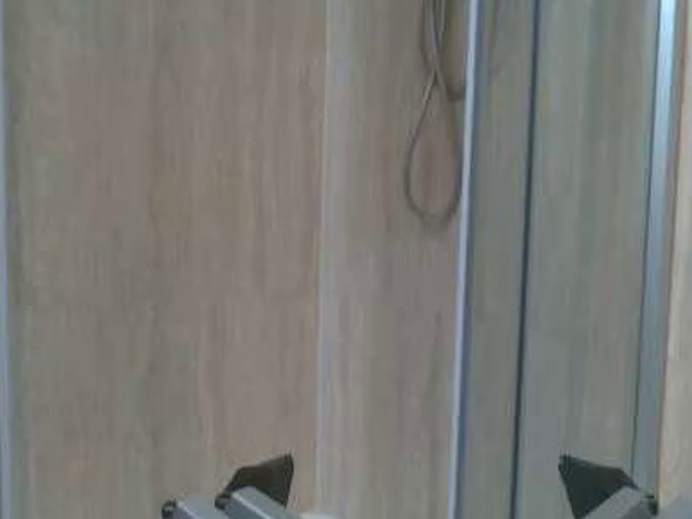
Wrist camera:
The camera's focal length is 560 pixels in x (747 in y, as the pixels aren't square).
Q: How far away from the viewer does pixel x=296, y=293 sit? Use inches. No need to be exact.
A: 56 in.
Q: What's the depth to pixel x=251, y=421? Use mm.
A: 1361 mm.
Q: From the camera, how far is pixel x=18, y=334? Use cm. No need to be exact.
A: 103 cm.
